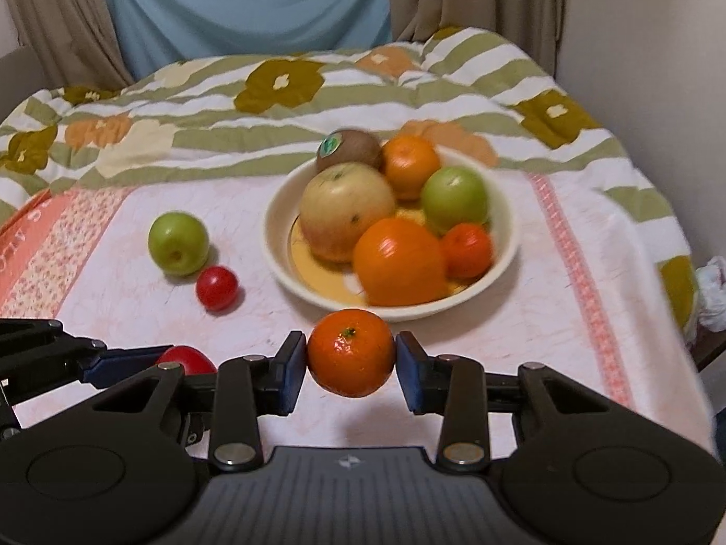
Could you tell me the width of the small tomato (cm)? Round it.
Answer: roughly 3 cm
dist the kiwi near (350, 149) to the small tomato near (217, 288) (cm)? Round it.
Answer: roughly 15 cm
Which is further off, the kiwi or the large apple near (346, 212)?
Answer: the kiwi
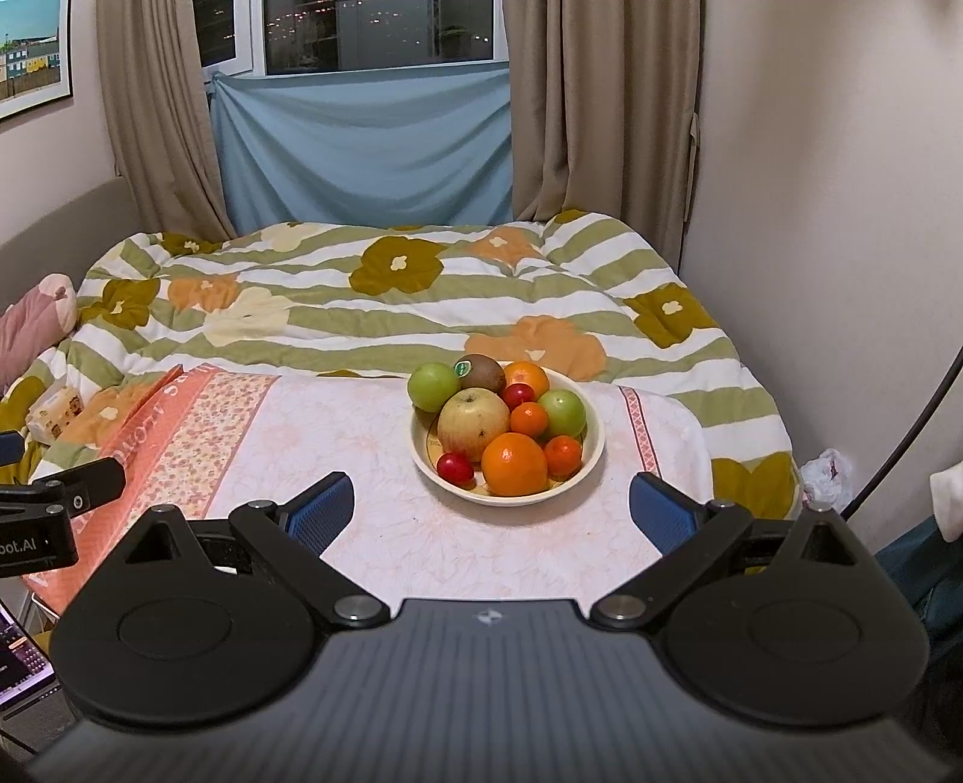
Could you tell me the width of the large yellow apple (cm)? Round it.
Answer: roughly 8 cm
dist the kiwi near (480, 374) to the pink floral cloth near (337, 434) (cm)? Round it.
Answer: roughly 17 cm
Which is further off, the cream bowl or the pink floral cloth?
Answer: the pink floral cloth
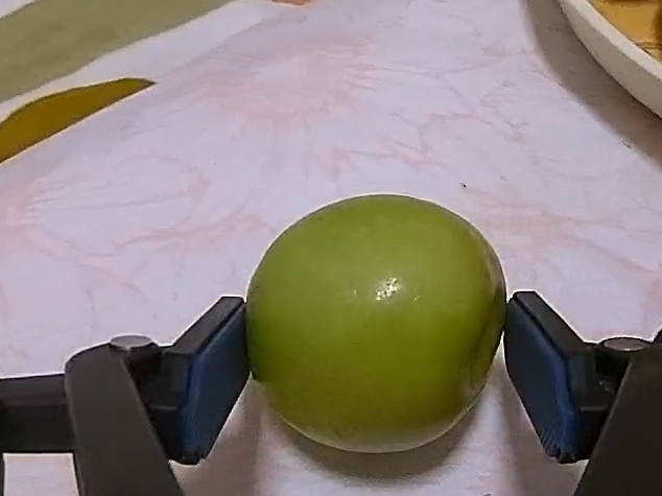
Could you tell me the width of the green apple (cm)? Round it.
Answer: roughly 5 cm
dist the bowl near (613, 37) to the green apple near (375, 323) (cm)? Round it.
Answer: roughly 13 cm
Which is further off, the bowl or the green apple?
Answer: the bowl
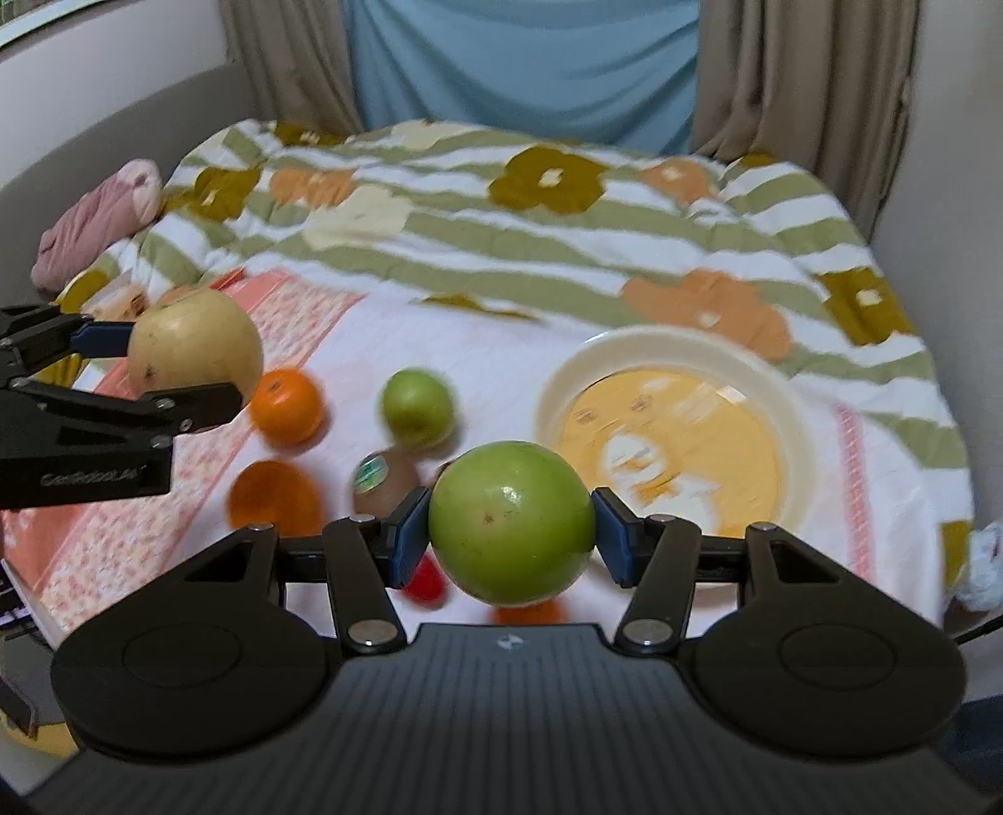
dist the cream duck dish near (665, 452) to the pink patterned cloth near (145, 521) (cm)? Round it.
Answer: roughly 39 cm
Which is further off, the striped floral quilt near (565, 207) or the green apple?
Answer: the striped floral quilt
